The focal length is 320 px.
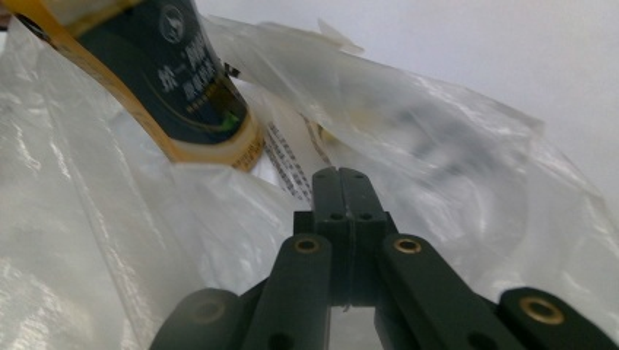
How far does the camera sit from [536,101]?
0.188 meters

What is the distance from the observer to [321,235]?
0.268 ft

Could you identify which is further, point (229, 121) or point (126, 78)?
point (229, 121)

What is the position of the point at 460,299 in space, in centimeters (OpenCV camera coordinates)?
(2.6, 2.1, 5.4)

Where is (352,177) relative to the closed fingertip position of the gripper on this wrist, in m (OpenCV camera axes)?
(0.006, -0.006, -0.005)

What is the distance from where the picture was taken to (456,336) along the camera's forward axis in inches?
1.82

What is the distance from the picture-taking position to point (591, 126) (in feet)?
0.570

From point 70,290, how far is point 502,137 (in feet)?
0.871

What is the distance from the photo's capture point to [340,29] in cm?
25.2

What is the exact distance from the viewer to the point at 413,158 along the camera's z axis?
19.0 cm

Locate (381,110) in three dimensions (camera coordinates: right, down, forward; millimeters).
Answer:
(47, -42, 205)

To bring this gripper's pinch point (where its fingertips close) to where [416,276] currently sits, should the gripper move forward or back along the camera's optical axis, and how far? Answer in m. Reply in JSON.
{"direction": "back", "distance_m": 0.052}

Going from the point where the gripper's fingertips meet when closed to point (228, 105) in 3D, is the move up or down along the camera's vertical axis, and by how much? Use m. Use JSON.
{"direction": "up", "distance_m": 0.043}

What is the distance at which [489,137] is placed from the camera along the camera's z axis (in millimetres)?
183

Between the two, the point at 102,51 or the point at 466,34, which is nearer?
the point at 102,51

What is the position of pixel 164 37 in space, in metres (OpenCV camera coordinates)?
(-0.055, -0.052, 0.120)

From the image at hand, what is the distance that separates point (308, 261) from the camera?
0.066m

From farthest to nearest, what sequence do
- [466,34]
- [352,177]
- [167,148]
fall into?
1. [466,34]
2. [167,148]
3. [352,177]

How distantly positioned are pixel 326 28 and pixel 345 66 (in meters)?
0.052

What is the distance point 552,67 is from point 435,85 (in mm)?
72

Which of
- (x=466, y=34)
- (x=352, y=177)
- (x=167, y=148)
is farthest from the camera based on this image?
(x=466, y=34)

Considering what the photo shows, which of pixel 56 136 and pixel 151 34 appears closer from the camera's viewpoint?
pixel 151 34

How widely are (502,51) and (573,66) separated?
40 millimetres

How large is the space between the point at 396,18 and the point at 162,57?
0.192 metres

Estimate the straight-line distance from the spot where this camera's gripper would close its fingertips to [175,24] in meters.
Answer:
0.089

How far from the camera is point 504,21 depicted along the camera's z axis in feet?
0.742

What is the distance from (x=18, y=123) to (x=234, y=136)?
20.2 cm
